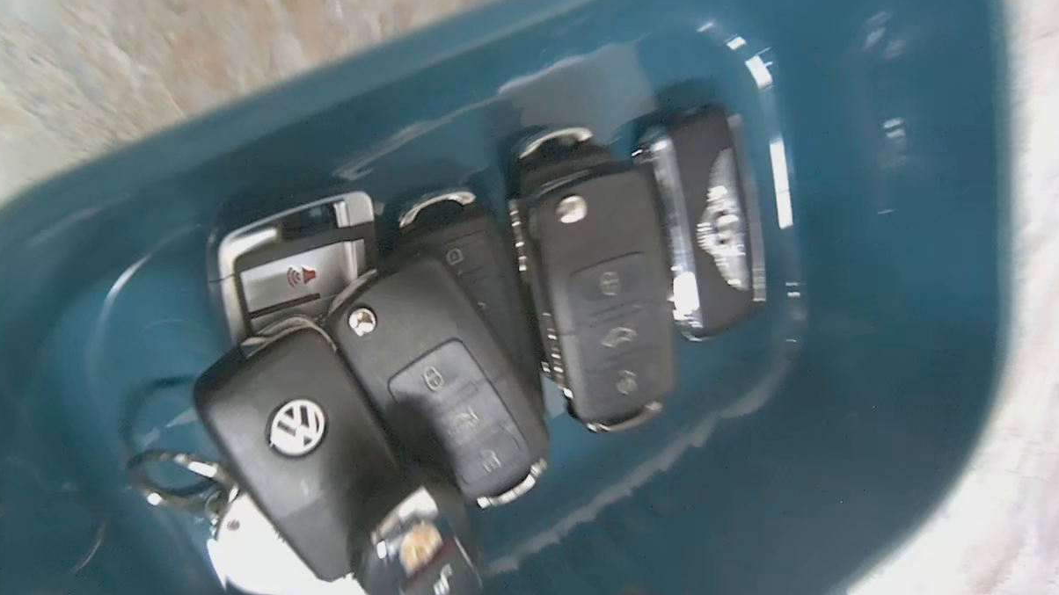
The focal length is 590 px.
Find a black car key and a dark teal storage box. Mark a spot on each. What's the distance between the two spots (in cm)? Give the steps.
Black car key: at (445, 387), depth ~ 13.4 cm
Dark teal storage box: at (814, 10), depth ~ 16.3 cm
Difference in the image plane ~ 13.8 cm
Depth difference = 16.3 - 13.4 = 2.9 cm
Straight-line distance = sqrt(difference in the image plane**2 + depth difference**2) = sqrt(13.8**2 + 2.9**2) = 14.1 cm
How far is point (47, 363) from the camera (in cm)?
12.9
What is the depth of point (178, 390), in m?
0.142
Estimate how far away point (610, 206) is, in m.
0.143
